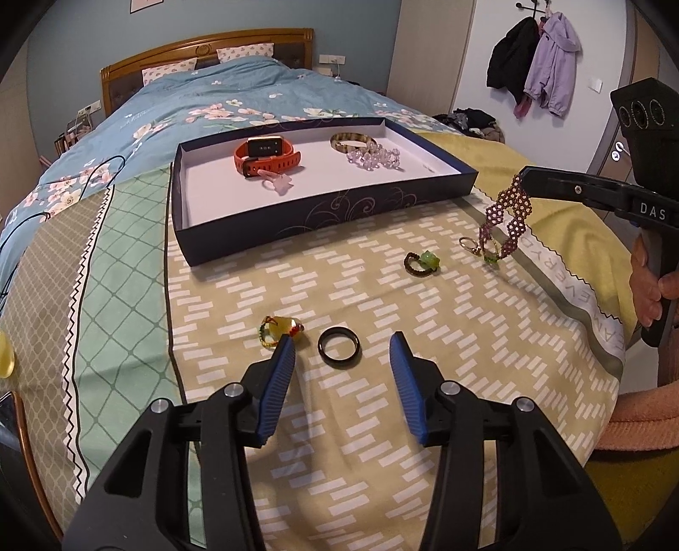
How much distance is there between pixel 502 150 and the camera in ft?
1.497

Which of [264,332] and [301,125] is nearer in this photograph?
[264,332]

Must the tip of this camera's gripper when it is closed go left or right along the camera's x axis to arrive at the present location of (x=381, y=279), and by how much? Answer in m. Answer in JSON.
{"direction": "right", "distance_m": 0.026}

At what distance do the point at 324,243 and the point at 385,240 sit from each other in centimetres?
4.7

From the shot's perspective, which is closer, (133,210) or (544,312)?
(544,312)

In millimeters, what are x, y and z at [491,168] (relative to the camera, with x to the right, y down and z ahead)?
(239, -168, 346)

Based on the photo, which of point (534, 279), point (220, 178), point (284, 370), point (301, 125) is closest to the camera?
point (284, 370)

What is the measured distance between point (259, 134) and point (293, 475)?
33.8 centimetres

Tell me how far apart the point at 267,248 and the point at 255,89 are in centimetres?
134.3

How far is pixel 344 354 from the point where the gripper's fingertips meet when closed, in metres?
0.009

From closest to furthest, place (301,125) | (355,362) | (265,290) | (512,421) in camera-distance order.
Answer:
(512,421) < (355,362) < (265,290) < (301,125)

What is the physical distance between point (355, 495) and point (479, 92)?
2.155 m

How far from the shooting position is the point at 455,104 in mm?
1613

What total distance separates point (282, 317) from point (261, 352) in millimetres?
22

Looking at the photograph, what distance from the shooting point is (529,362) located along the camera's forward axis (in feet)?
0.444

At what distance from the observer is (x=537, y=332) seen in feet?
0.499

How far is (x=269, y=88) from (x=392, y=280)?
1.320 m

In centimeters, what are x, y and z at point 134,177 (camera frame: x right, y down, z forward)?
(-25.7, -11.9, 23.0)

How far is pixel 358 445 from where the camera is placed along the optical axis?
0.102 metres

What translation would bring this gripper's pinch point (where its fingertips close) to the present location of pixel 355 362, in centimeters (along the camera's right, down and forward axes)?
(0.7, 1.2, 0.1)

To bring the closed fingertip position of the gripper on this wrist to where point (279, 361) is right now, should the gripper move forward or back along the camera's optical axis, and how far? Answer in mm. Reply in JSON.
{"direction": "back", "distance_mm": 34}

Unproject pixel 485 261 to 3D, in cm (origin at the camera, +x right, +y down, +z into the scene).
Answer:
(12.1, -1.0, 19.8)

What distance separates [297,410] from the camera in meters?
0.111

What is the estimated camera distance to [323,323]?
14.5 cm

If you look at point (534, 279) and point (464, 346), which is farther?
point (534, 279)

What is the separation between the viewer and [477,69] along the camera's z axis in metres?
1.274

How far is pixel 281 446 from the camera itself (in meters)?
0.097
